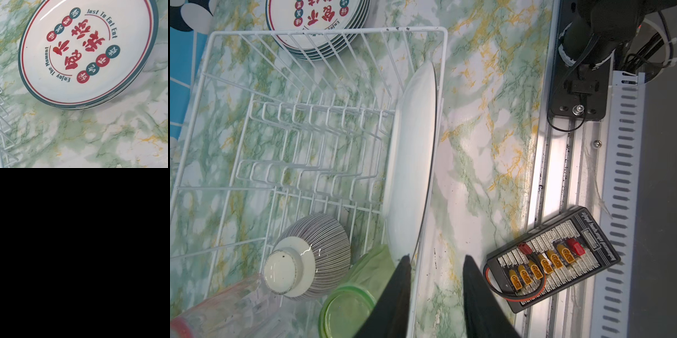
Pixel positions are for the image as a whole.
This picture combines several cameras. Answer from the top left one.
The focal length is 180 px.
### How far into the scene is the point at (13, 41), counting from the camera? A rough figure will do. Don't use digits.
thirty-seven centimetres

### Find the distance between the point at (150, 79) and the camera. A rough figure will do. Don't use digits.
twenty-seven centimetres

### Depth check: is the point at (138, 139) in front of the point at (20, 58) from the camera's point of view? True or false?
true

### How far is the point at (113, 116) from me, looking through this camera? A rough figure will do. Don't use digits.
twenty-six centimetres

### How much distance separates the camera from the point at (80, 16)? A rough figure will do. Don't use digits.
thirty-one centimetres

### Judging from the image, how far is the point at (20, 58) from the point at (28, 112)? A rough figure will do. Don't use digits.
nine centimetres

### Estimate the distance between the camera and the point at (28, 112). A rough figure will do. Don't use digits.
thirty centimetres

